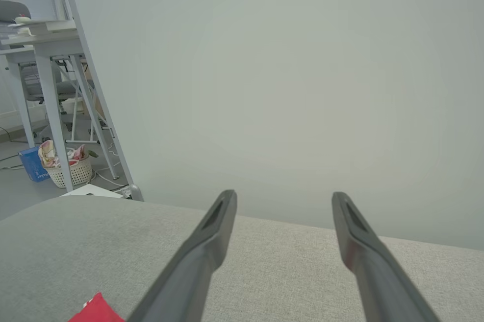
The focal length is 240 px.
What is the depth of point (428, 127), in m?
0.482
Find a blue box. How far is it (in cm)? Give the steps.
Location: (30, 159)
Edges: (27, 149), (39, 181)
Span in the image = sqrt((39 - 27)^2 + (181 - 149)^2) = 34 px
Physical span ≈ 22.0 cm
Depth = focal length * physical span / span in the image = 240 * 22.0 / 34 = 155.3 cm
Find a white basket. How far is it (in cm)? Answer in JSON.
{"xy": [80, 168], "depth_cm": 141.1}
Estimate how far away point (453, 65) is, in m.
0.421
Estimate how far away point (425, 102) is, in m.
0.463
